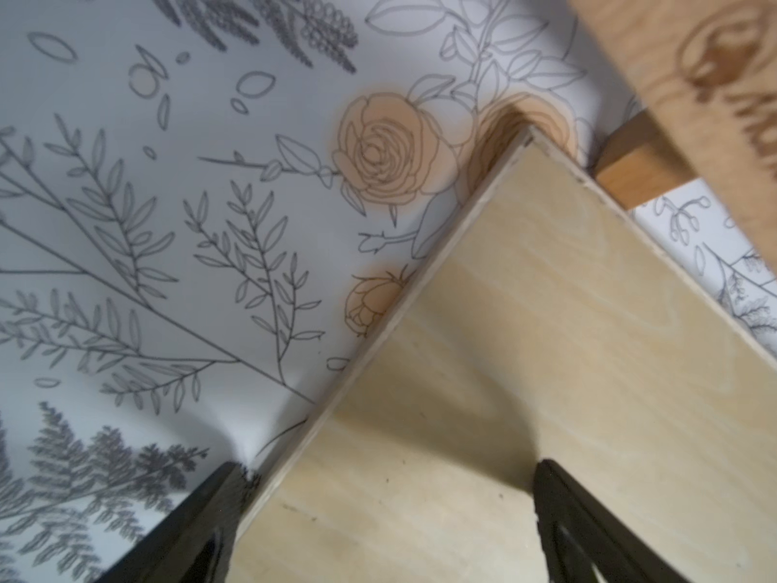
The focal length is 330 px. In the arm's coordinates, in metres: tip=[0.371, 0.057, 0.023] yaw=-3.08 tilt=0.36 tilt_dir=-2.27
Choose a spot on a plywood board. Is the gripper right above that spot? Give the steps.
Plywood board: pixel (559, 349)
Where the gripper would land: (380, 462)
Offset right in the image ≈ 0.056 m
Offset up in the image ≈ 0.032 m
Image right, in the arm's axes = (cos(yaw), sin(yaw)) = (cos(-3.08), sin(-3.08)) = (-0.998, -0.062)
Image up, in the arm's axes = (-sin(yaw), cos(yaw)) = (0.062, -0.998)
Move = offset right * image right + offset up * image up = 0.056 * (-0.998, -0.062) + 0.032 * (0.062, -0.998) = (-0.054, -0.035) m
New position = tip + move = (0.371, 0.057) + (-0.054, -0.035) = (0.317, 0.022) m
Distance to move = sqrt((-0.054)^2 + (-0.035)^2) = 0.064 m
Lined up (within 0.02 m)? 0.064 >= 0.02, so no
